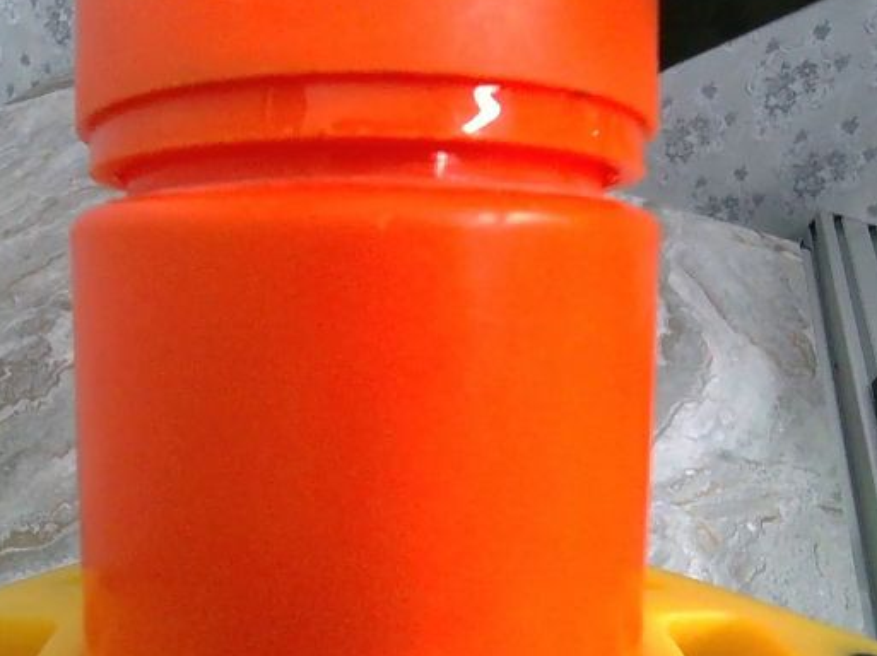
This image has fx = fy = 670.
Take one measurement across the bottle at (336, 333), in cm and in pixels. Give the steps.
Actual size: about 5.1 cm
Edge pixels: (76, 333), (655, 333)
Size in pixels = 655 - 76 = 579 px
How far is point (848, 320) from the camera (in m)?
0.51
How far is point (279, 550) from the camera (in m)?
0.05
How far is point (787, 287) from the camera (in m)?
0.53
